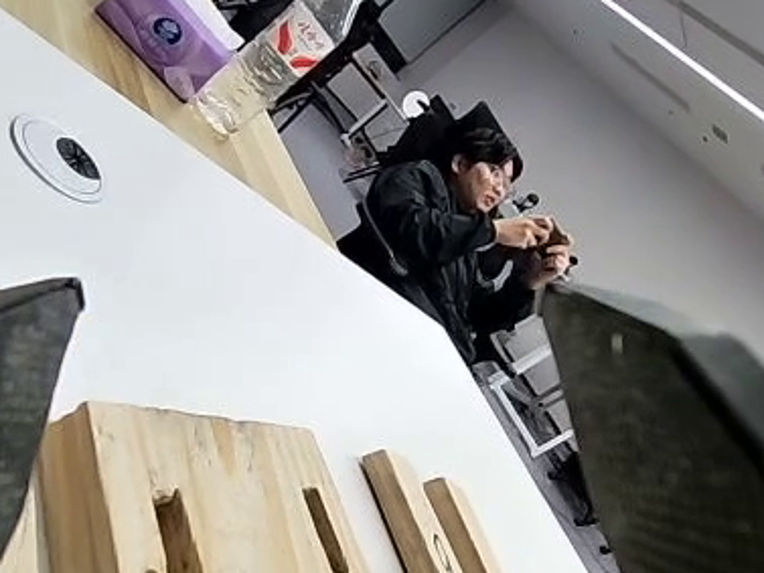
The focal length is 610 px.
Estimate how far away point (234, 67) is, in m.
0.642
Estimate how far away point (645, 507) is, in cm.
6.7
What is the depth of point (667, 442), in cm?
6.3
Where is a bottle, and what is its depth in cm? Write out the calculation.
Position in the image: (264, 69)
Edge pixels: (270, 25), (309, 68)
Span in pixels = sqrt((309 - 270)^2 + (68 - 25)^2) = 58 px
Actual span: about 6.0 cm
Distance from the camera = focal length * actual span / span in pixels = 610 * 6.0 / 58 = 63.1 cm
